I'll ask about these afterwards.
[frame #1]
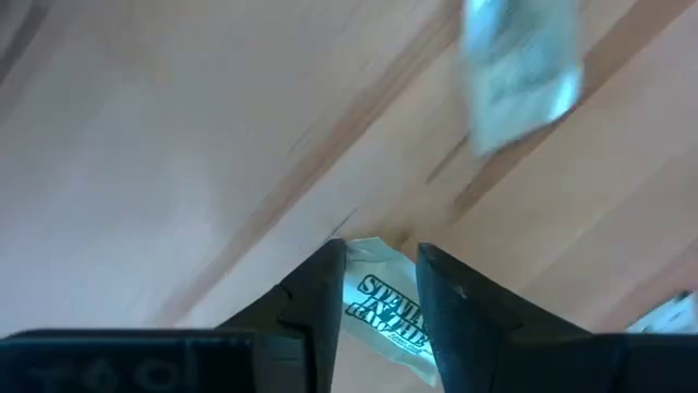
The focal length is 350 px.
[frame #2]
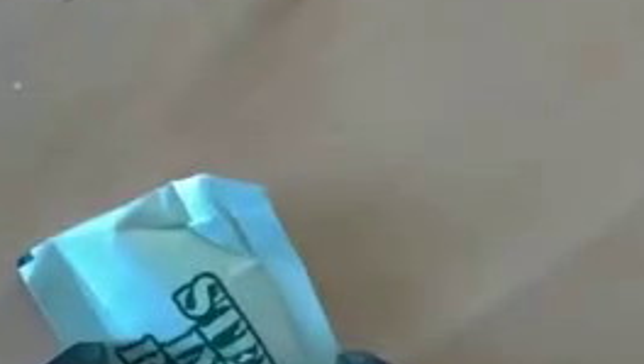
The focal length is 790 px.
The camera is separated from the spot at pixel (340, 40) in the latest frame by 10.5 cm.
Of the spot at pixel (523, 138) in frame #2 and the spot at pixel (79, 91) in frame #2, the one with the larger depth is the spot at pixel (523, 138) in frame #2.
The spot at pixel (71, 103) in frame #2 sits 9.3 cm from the camera.
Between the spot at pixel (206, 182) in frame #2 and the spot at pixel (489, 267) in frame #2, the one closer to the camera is the spot at pixel (206, 182) in frame #2.
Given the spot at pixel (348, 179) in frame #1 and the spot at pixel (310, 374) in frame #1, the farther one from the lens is the spot at pixel (348, 179) in frame #1.
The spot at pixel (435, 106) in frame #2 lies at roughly 11.1 cm from the camera.
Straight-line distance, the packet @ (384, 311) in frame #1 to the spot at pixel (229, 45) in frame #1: 9.2 cm.
